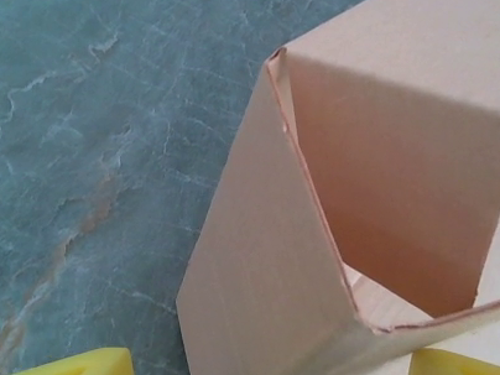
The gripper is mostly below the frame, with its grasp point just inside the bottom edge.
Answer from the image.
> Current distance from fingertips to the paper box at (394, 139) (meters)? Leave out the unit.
0.051
